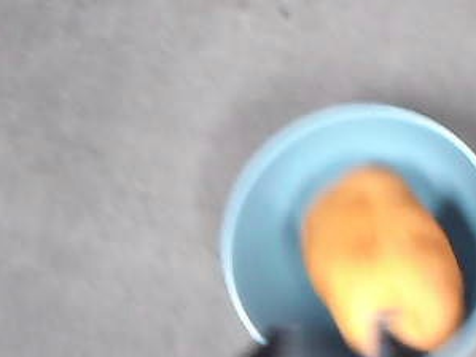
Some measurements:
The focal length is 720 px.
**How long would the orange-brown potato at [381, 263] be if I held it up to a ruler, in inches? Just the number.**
3.3

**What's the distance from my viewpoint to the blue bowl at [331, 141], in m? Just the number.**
0.329

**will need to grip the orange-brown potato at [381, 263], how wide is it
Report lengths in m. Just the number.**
0.058

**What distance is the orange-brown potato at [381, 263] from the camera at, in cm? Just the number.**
28.7

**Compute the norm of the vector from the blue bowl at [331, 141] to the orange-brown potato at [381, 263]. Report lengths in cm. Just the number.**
7.0

